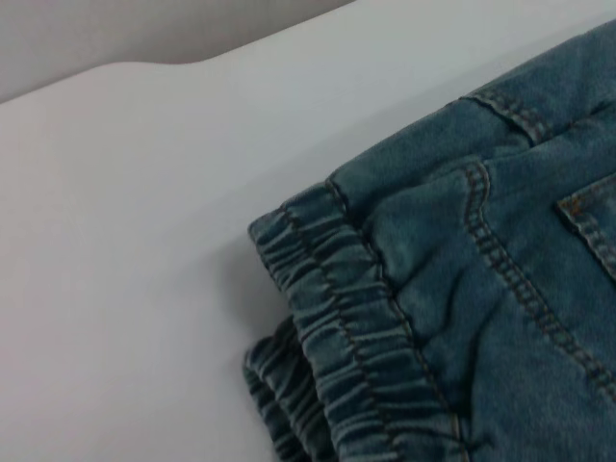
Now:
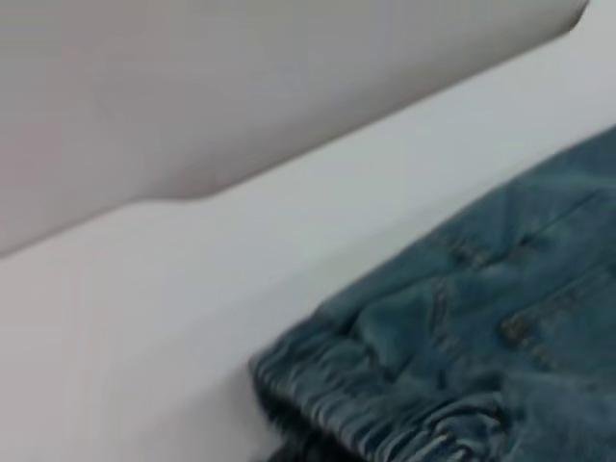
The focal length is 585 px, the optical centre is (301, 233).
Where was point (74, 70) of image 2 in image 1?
out of view
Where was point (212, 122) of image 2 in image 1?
out of view
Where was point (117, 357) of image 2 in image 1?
[89, 253]
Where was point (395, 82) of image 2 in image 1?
out of view
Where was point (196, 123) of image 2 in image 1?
out of view
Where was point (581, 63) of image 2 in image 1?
out of view
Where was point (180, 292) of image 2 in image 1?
[165, 181]
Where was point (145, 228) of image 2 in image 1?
[125, 103]
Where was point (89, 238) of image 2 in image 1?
[56, 111]
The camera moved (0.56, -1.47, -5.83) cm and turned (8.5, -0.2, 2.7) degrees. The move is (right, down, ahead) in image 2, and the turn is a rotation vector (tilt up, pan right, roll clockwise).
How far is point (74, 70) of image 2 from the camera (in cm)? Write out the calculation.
Same point in image 1: out of view, so can't triangulate
Depth by eye ≈ 31.0 cm
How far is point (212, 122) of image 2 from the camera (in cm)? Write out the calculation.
Same point in image 1: out of view, so can't triangulate
Depth by eye ≈ 38.2 cm
